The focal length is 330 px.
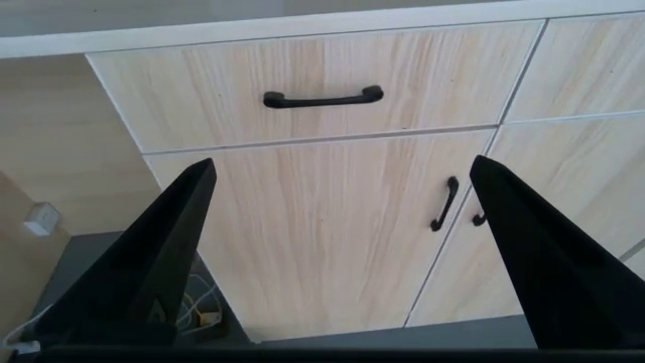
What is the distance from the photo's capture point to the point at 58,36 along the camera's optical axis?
306mm

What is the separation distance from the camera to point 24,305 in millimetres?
1061

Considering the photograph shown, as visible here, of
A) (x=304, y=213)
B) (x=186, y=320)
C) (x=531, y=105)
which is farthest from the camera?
(x=186, y=320)

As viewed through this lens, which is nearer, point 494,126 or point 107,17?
point 107,17

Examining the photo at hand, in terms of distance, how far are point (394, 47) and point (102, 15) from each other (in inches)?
12.13

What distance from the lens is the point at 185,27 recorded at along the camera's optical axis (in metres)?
0.311

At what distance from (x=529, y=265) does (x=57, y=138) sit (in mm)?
1176

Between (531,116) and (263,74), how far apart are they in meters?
0.375

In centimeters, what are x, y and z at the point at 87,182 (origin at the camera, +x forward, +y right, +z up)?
(106.5, -77.0, 0.2)

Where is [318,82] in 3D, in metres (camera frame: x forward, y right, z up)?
(0.377, -0.003, 0.115)

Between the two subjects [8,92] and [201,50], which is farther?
[8,92]

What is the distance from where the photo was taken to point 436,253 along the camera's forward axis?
26.81 inches

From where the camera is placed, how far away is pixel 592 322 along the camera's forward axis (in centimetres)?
6.8

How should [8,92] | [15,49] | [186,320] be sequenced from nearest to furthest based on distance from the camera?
1. [15,49]
2. [8,92]
3. [186,320]

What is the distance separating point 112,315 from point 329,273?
657 millimetres

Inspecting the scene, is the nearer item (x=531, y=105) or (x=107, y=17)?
(x=107, y=17)

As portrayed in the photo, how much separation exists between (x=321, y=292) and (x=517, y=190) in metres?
0.712

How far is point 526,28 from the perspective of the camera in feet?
1.217

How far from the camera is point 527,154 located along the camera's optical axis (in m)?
0.505

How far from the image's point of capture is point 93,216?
1.198 m

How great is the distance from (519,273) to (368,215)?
472mm

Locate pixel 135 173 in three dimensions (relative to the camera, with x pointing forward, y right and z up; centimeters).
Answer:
(106.0, -60.6, 2.8)

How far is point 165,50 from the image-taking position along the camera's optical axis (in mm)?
320
